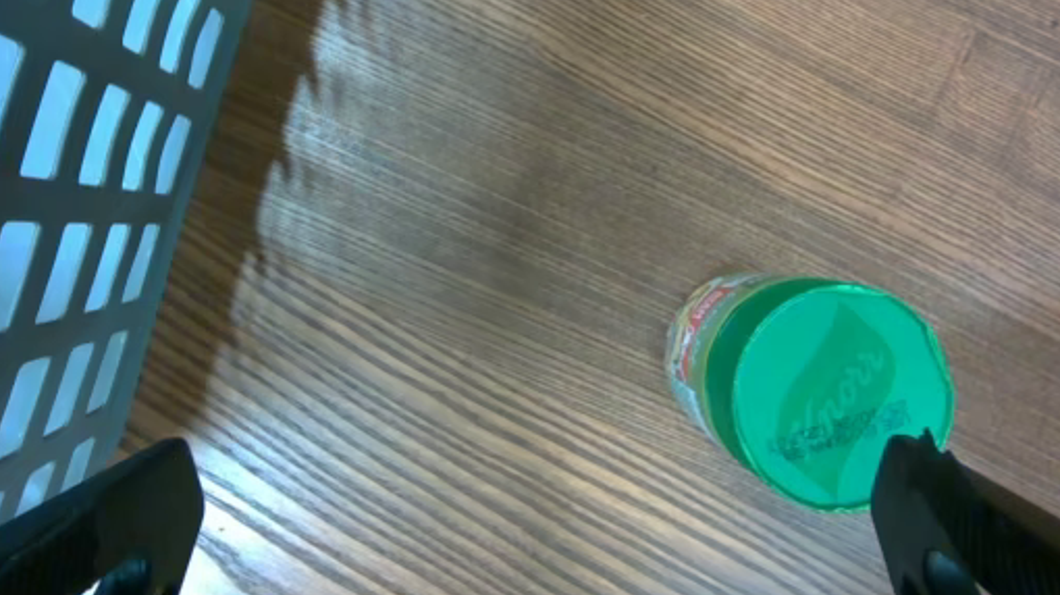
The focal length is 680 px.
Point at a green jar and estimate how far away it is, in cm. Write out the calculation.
Pixel: (809, 373)
Opposite edges: (745, 462), (879, 290)
Size in the image = √((879 - 745)² + (462 - 290)²) = 218 px
Physical size ≈ 6.2 cm
Depth = focal length × physical size / size in the image = 680 × 6.2 / 218 = 19.3 cm
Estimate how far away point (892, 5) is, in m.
0.283
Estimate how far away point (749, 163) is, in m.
0.279
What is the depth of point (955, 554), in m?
0.078
